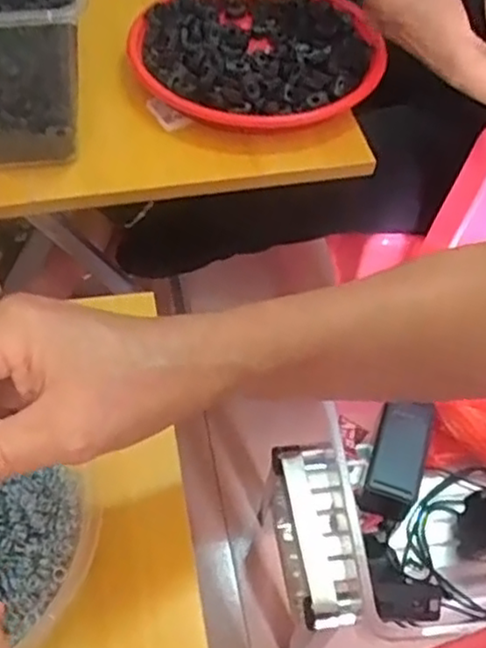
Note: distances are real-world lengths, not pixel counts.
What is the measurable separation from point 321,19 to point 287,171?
8.16 inches

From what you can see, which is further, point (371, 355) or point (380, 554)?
point (380, 554)

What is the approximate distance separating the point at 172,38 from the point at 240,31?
0.080m

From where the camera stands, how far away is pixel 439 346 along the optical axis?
350 millimetres

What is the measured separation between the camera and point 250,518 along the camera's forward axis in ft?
3.064

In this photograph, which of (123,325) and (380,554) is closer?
(123,325)

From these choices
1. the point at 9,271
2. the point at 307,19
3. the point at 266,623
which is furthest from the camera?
the point at 9,271

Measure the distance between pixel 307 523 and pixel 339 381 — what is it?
435 millimetres

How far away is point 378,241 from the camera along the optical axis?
81.3 centimetres

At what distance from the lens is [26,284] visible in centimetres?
107.0

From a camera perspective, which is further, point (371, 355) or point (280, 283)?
point (280, 283)

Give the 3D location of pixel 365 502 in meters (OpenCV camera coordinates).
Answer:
(0.123, 0.179, 0.703)

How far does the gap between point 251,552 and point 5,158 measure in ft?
1.973

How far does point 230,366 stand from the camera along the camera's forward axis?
0.945 ft

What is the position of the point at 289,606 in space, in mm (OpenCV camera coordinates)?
(56, 345, 846)

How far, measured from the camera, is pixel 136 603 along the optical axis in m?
0.349

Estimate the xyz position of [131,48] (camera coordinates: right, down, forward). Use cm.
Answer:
(-10.6, -26.0, 66.3)

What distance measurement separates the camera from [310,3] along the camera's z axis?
0.724 meters

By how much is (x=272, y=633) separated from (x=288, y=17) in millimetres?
700

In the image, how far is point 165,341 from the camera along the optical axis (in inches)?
11.09

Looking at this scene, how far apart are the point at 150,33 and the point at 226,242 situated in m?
0.347

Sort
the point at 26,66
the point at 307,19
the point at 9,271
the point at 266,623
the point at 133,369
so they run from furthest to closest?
1. the point at 9,271
2. the point at 266,623
3. the point at 307,19
4. the point at 26,66
5. the point at 133,369

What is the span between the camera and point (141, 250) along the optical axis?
981 millimetres
